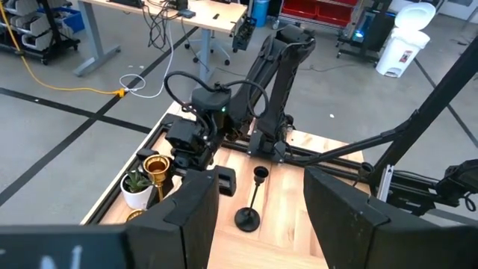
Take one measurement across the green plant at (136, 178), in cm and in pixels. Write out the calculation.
Actual span: about 5.3 cm
Edge pixels: (133, 171), (141, 190)
Span in pixels = sqrt((141 - 133)^2 + (190 - 171)^2) = 21 px
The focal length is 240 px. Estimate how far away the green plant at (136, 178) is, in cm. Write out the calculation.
Depth = focal length * actual span / span in pixels = 240 * 5.3 / 21 = 60.6 cm
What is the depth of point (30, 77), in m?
2.310
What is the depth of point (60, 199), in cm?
147.7
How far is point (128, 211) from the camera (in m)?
0.618
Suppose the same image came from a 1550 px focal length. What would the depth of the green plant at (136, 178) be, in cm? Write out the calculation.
Depth = focal length * actual span / span in pixels = 1550 * 5.3 / 21 = 391.2 cm
